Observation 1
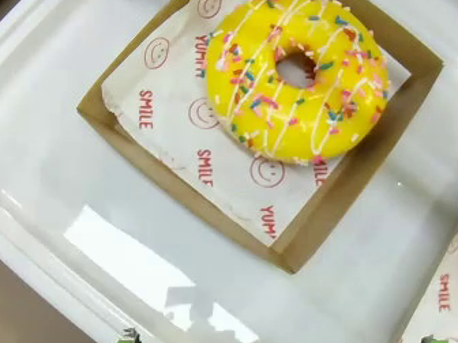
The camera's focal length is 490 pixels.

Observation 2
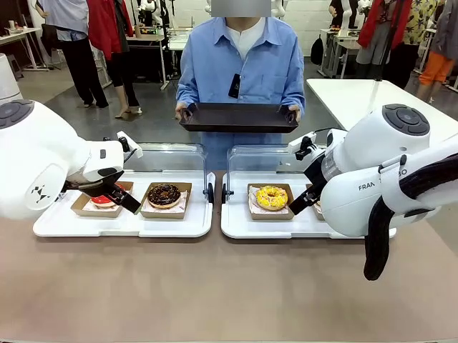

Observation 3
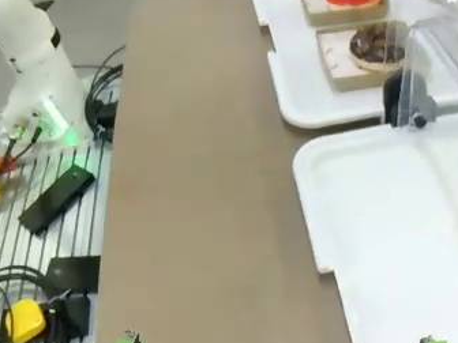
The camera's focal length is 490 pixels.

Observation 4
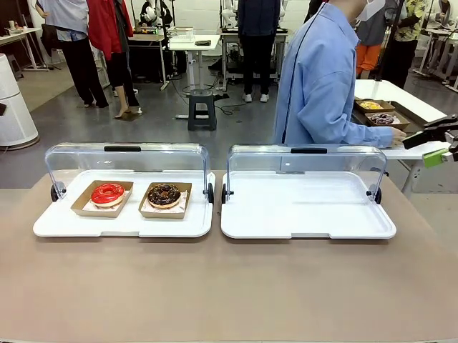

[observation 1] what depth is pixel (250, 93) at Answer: approximately 9.0 inches
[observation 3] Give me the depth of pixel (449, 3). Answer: approximately 19.4 inches
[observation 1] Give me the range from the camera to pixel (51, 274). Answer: approximately 8.7 inches
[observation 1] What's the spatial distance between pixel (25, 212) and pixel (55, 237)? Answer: approximately 0.8 inches
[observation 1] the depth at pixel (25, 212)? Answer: approximately 9.5 inches
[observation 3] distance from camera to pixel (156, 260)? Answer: approximately 21.2 inches
